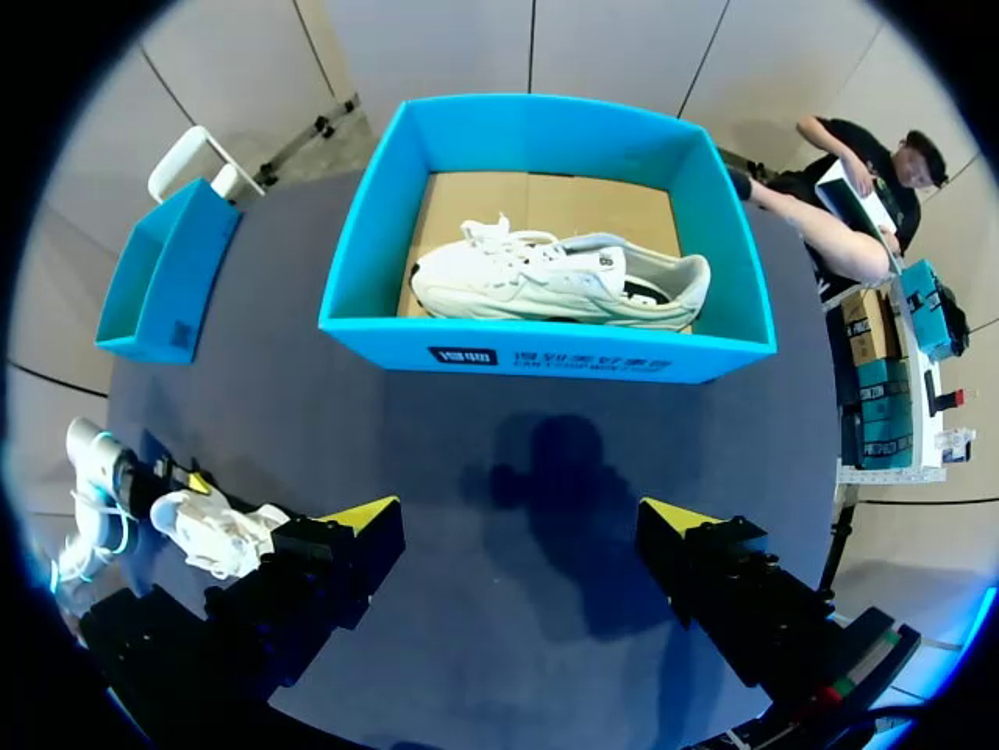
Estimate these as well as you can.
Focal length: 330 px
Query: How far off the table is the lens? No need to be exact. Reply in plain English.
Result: It's 343 mm up.
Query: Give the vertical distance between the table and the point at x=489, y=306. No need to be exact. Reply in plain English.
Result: Its height is 72 mm.
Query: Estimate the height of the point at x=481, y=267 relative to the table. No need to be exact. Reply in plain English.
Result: It's 80 mm up.
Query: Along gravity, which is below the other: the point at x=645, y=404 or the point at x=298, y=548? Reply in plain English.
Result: It's the point at x=645, y=404.
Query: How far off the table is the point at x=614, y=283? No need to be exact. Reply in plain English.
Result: Its height is 113 mm.
